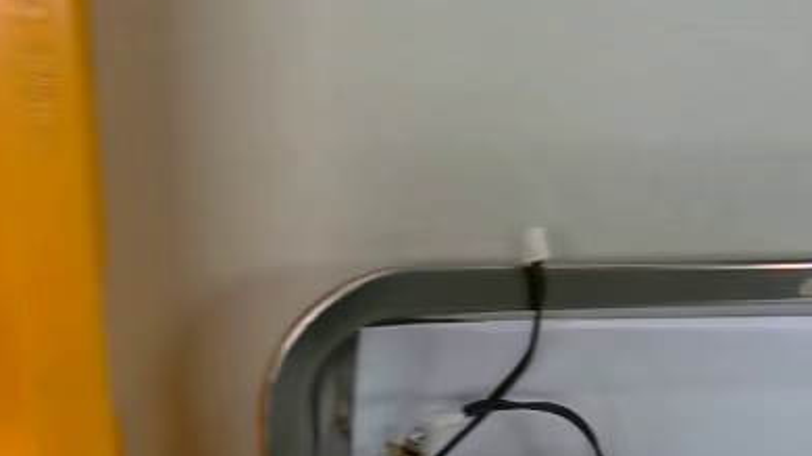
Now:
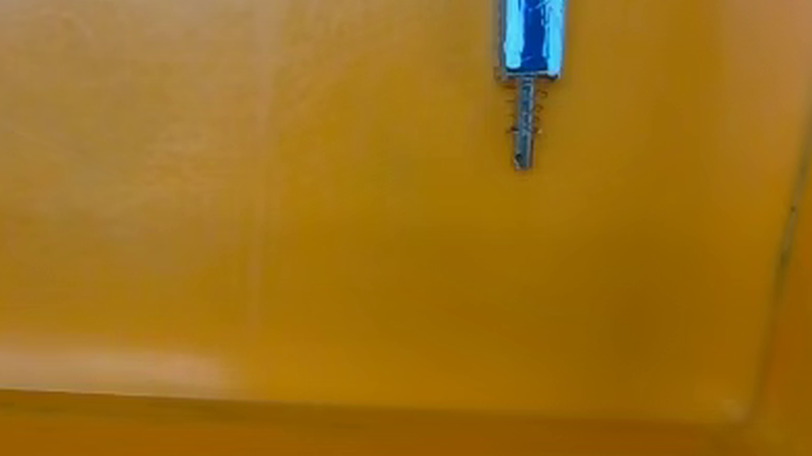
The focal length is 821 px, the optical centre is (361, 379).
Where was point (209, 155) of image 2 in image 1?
out of view
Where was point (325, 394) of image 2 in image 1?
out of view
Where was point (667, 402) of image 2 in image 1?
out of view
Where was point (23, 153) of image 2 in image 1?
out of view
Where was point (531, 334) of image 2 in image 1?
out of view
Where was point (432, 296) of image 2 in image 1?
out of view
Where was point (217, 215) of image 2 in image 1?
out of view
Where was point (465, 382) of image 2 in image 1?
out of view
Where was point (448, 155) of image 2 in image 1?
out of view
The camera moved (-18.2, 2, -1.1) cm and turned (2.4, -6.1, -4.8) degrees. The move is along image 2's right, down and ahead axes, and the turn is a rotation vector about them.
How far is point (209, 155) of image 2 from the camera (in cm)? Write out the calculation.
Match in image 1: out of view, so can't triangulate
Depth ≈ 22.0 cm
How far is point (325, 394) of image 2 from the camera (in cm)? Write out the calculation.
Match in image 1: out of view, so can't triangulate
Depth ≈ 24.2 cm
